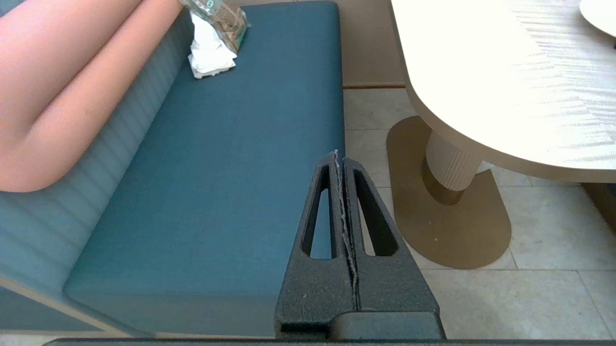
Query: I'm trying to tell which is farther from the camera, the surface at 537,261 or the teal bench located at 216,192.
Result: The surface at 537,261.
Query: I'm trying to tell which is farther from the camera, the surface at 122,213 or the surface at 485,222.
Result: The surface at 485,222.
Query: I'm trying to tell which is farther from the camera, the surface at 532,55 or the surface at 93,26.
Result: The surface at 93,26.
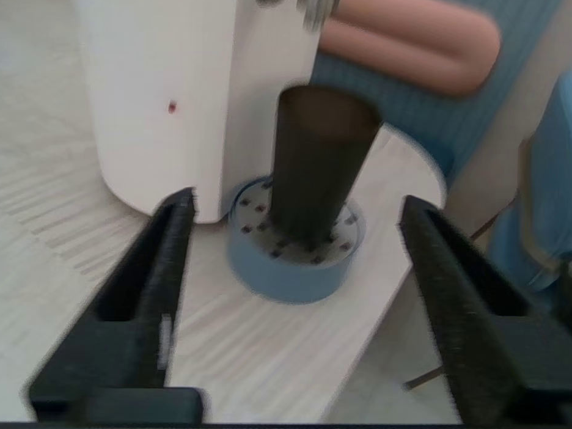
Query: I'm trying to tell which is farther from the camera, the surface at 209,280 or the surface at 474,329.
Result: The surface at 209,280.
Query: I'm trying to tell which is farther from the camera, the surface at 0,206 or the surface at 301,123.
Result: The surface at 0,206.
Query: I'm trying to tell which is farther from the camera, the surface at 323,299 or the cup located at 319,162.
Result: The surface at 323,299.
